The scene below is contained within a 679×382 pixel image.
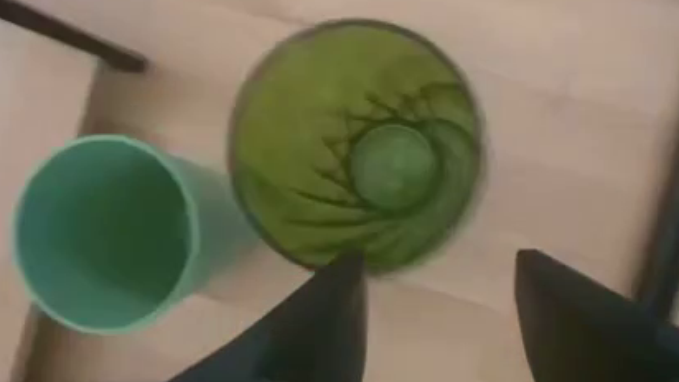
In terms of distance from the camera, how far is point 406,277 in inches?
13.21

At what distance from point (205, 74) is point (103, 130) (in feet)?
0.257

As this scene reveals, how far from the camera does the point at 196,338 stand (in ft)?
1.177

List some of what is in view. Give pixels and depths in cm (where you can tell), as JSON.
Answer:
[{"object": "green cup", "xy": [109, 231], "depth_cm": 30.3}, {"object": "olive cup", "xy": [358, 144]}]

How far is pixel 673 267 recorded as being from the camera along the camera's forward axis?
0.291 meters

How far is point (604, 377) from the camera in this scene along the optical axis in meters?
0.067

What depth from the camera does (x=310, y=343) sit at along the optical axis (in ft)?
0.232

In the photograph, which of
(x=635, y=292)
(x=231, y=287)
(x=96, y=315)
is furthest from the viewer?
(x=231, y=287)

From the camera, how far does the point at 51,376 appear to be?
37.8 centimetres

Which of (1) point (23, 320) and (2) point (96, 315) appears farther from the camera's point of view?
(1) point (23, 320)

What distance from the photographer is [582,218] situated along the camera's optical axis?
1.029ft

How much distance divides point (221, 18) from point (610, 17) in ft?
0.799

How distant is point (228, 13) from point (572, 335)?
32.5 cm

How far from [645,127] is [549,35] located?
0.265 ft

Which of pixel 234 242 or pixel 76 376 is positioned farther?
pixel 76 376

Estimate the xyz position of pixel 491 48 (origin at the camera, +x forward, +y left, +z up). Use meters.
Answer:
(0.323, -0.095, 0.088)

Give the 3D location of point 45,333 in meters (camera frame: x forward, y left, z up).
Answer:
(0.379, 0.197, -0.096)

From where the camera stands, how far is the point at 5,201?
0.335 meters
